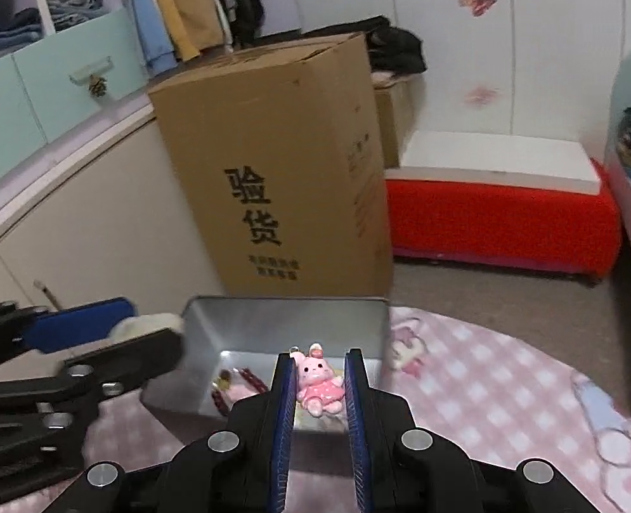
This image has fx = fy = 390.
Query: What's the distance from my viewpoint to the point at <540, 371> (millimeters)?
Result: I'd say 243 mm.
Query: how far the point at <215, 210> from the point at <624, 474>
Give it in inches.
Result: I get 39 in.
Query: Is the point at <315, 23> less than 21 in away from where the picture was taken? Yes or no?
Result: no
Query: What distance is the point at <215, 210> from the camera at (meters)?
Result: It's 1.01 m away.
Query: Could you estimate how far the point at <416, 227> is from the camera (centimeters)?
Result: About 125 cm.
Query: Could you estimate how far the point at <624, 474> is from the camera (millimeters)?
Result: That's 163 mm.
